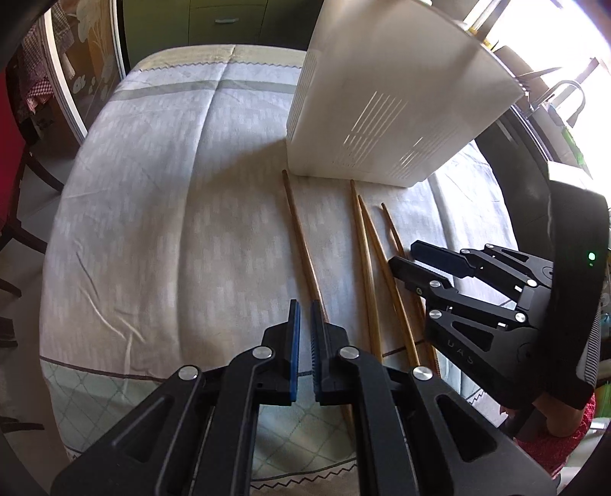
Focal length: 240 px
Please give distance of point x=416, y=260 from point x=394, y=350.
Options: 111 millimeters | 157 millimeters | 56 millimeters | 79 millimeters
79 millimeters
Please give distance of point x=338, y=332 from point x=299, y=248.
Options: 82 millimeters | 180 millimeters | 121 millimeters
82 millimeters
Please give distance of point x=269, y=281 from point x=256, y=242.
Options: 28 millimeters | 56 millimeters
28 millimeters
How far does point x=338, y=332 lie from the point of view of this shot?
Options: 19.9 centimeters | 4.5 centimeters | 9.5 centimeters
9.5 centimeters
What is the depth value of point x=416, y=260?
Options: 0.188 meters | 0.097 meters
0.188 meters
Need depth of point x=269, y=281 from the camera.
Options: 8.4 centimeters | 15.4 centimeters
15.4 centimeters
